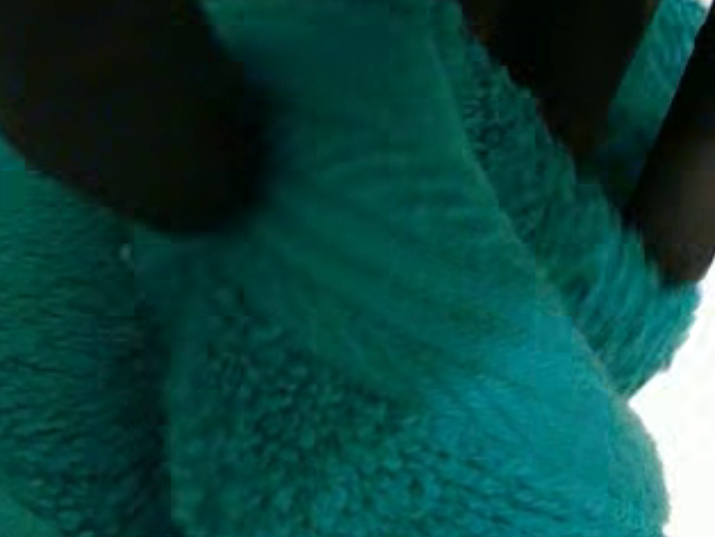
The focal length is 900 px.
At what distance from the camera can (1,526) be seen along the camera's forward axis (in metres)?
0.104

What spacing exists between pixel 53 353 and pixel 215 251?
32 millimetres

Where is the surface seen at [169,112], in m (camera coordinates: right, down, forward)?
(-0.017, -0.014, 0.082)

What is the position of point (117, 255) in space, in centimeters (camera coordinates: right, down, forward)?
(-3.4, -0.2, 12.8)

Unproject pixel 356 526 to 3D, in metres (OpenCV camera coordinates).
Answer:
(0.000, 0.027, 0.092)

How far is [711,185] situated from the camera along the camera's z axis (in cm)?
13.6

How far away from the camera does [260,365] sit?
97 mm

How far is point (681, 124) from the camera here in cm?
13.6

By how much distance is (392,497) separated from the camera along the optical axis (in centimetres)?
9.2

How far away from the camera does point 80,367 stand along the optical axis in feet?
0.384

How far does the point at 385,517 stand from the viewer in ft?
0.302

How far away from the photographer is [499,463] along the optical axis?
0.303 ft

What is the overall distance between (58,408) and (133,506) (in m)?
0.015

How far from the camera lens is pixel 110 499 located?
11.0cm
